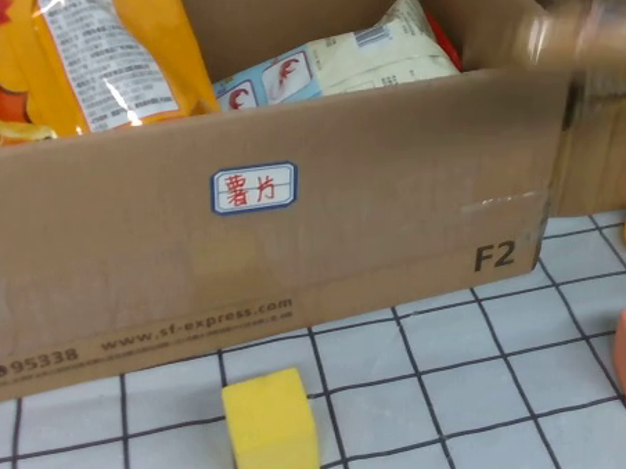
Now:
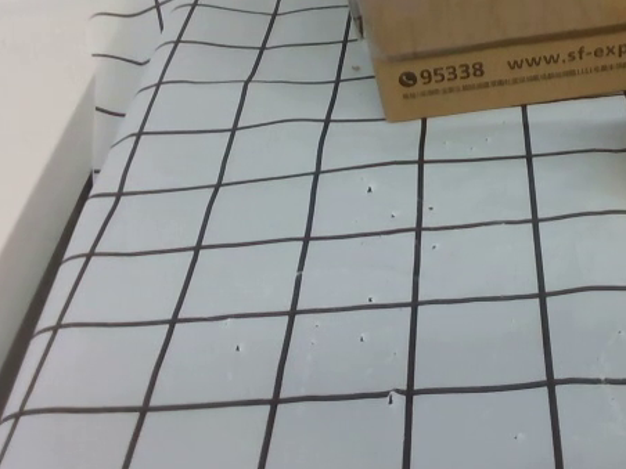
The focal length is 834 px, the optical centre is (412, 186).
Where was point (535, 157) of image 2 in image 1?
[131, 437]
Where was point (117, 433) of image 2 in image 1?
out of view
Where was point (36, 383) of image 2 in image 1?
out of view
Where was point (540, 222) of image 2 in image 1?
out of view
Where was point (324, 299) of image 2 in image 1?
out of view
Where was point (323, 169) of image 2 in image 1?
out of view
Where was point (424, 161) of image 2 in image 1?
[18, 456]
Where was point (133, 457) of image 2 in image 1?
out of view
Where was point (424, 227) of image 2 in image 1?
out of view
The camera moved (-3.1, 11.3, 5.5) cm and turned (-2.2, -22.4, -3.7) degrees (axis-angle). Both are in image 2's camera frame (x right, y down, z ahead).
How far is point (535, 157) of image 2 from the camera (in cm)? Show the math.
Match in image 1: (131, 437)
Lens distortion: small
Without the rotation = (131, 437) rotated by (2.2, 22.4, 3.7) degrees = (455, 383)
Parallax in y = 383 - 157 = 226 px
Pixels from centre = 383 - 186 = 197 px
Depth = (focal length * move down - pixels from centre * move ahead) / parallax = (834 * 11.3 - 197 * 5.5) / 226 = (9424.2 - 1083.5) / 226 = 8340.7 / 226 = 36.9 cm
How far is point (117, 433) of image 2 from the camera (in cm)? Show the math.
Match in image 1: out of view, so can't triangulate
Estimated depth ~ 29.7 cm
